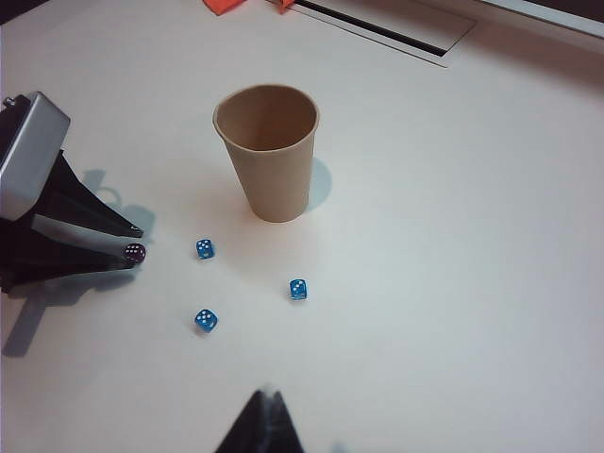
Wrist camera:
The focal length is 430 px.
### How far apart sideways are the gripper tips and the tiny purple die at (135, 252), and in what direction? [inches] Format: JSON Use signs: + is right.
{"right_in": -5.2}

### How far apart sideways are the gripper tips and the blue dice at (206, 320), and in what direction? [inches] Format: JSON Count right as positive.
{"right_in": -2.6}

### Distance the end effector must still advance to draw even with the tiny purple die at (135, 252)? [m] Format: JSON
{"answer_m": 0.217}

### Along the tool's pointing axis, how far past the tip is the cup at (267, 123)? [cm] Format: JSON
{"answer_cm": 28.1}

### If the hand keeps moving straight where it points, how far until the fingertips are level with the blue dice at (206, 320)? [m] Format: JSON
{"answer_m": 0.161}

